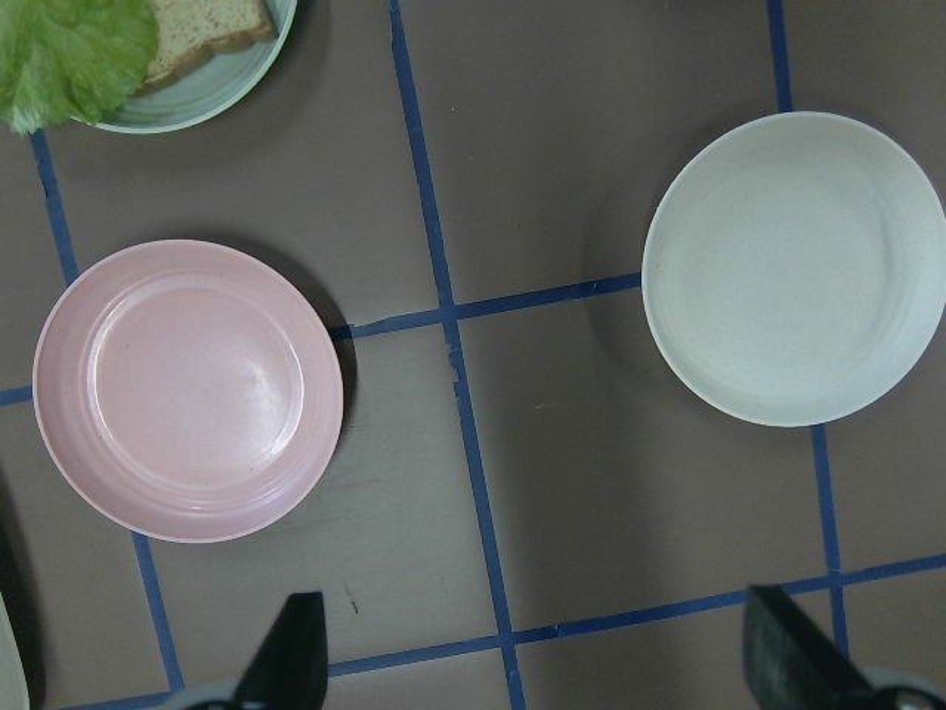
Query: Does the cream-white plate at (794, 269) lie on the left-hand or right-hand side of the gripper?
Result: right
Query: What left-right and up-down translation of the end effector aligns it with the pink plate at (186, 389), leaving depth alone?
Result: 8.4 inches to the left, then 0.0 inches up
Query: Do the fingers need to come up or go down in the wrist cam's view to aim at the cream-white plate at (794, 269)?
Result: up
